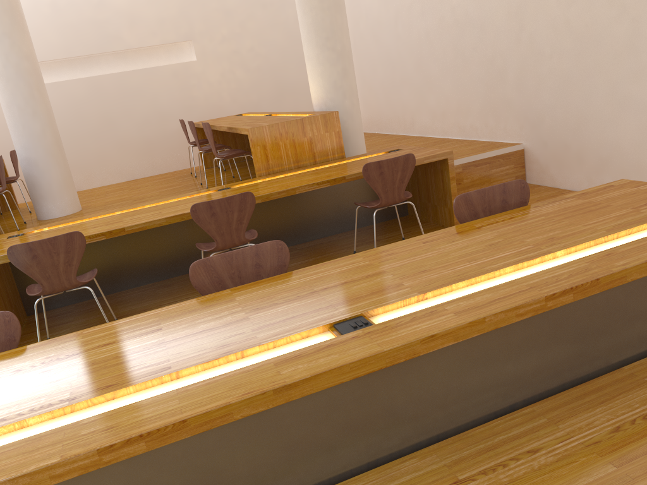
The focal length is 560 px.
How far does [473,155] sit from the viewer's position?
5034 millimetres

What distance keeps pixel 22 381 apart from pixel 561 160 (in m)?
4.49

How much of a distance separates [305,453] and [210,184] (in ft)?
16.2

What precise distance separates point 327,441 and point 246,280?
90 cm

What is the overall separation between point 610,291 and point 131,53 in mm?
7207

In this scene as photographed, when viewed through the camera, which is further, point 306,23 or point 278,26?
point 278,26

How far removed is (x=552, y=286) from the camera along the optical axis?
1565 mm

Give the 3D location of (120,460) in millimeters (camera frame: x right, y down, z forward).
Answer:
(-433, 467, 1199)

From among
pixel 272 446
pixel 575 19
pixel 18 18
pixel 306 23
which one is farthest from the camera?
pixel 18 18

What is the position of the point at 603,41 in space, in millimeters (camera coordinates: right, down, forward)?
(2059, -1479, 4118)

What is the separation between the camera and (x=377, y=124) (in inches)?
314

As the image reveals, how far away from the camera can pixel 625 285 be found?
5.36ft

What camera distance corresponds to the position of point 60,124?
23.3 ft

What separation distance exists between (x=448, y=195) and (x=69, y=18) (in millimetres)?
5446

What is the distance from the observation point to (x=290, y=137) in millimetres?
4435

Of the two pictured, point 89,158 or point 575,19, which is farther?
point 89,158

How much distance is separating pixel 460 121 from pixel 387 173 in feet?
9.08

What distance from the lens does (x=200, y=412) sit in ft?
4.08

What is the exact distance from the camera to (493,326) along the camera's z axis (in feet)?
4.85

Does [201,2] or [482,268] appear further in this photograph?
[201,2]

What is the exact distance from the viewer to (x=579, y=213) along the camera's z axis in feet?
7.05

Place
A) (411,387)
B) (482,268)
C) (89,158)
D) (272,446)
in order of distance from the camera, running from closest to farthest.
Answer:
(272,446) → (411,387) → (482,268) → (89,158)

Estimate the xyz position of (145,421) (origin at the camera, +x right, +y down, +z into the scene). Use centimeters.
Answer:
(-40, 40, 124)
